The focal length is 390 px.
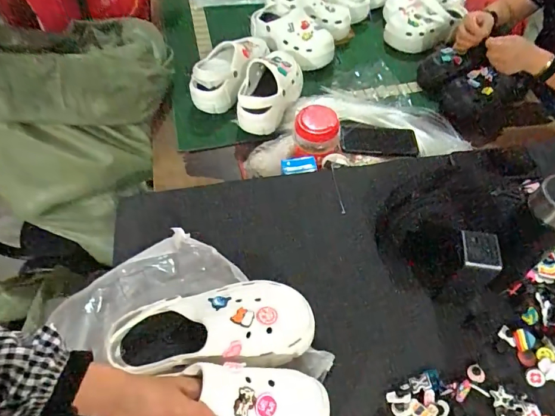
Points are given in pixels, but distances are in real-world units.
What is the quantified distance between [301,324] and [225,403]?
0.420ft

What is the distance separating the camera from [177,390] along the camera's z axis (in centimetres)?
40.7

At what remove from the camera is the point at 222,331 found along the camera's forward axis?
1.484 feet

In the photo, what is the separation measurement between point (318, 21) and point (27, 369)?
3.263 feet

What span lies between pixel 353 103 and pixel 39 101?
25.13 inches

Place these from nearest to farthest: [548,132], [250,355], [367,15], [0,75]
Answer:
[250,355] < [0,75] < [548,132] < [367,15]

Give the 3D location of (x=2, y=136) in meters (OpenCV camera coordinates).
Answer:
(-0.497, -0.130, 0.748)

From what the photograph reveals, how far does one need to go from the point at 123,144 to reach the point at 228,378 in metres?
0.59

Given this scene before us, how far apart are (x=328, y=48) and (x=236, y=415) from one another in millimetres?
856

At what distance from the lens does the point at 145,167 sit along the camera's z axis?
0.87m

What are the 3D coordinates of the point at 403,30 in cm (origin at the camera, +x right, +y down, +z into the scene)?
(34.4, -48.2, 104.9)

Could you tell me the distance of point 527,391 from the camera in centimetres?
49.3

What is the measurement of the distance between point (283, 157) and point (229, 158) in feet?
0.47

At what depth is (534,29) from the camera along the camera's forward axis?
1.08 meters

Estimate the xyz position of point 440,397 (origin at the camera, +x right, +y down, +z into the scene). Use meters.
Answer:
(0.208, 0.241, 0.487)

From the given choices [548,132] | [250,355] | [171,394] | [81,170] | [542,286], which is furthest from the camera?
[548,132]

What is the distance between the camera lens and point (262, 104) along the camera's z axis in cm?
82.7

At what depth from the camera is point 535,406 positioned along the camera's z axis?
476mm

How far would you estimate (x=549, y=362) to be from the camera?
506 mm

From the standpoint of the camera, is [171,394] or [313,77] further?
[313,77]

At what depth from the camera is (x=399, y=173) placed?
2.158 feet

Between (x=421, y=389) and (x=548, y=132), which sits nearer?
(x=421, y=389)

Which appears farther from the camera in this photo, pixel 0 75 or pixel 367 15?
pixel 367 15
